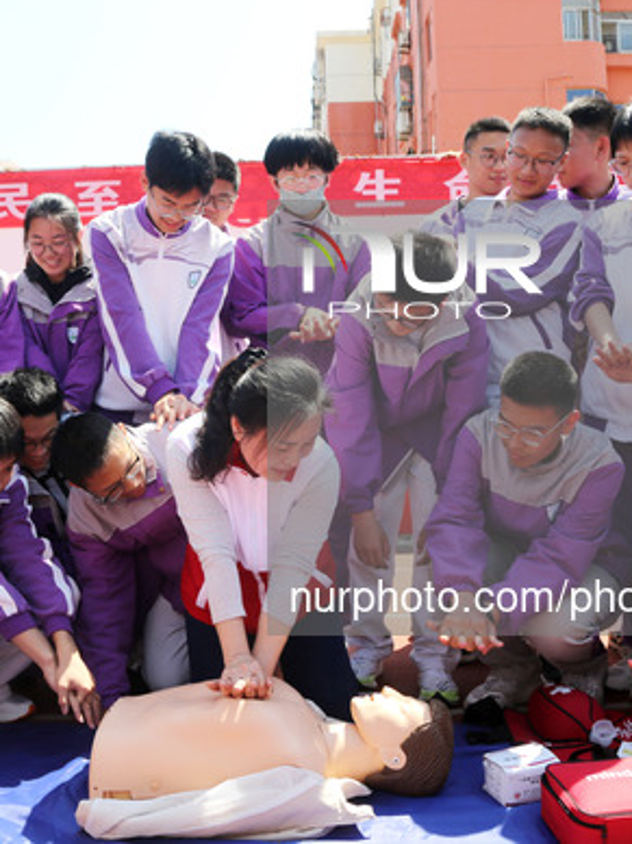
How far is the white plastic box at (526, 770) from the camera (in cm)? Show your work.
Endpoints: (482, 762), (560, 762)
Physical size: about 19.5 cm
Size in pixels = 560 - 482 = 78 px
Focal length: about 890 px
Depth = focal length * physical size / size in pixels = 890 * 19.5 / 78 = 222.5 cm
